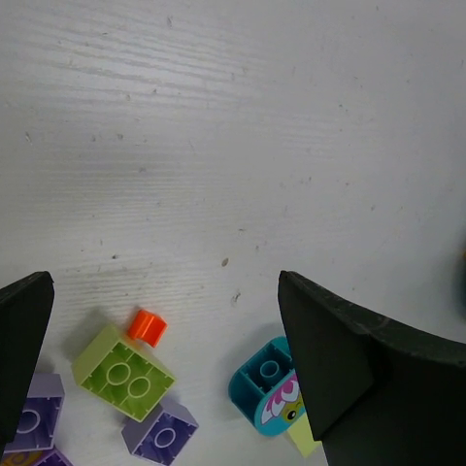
Q1. Moving your eyes downward from the top of the picture, which do you hit first: the purple brick at (160, 435) or the orange stud?
A1. the orange stud

Q2. With a barrier placed midway between the teal printed brick at (267, 383) and the purple brick at (160, 435), which side of it in the image, right or left, would the arm reach to grab the purple brick at (160, 435)?
A2. left

Q3. If you stood in front of the camera looking at it, would the orange stud be on your left?
A3. no

Q4. In pixel coordinates, is x of the purple brick at (160, 435) minus x of the teal printed brick at (267, 383) positive or negative?
A4. negative

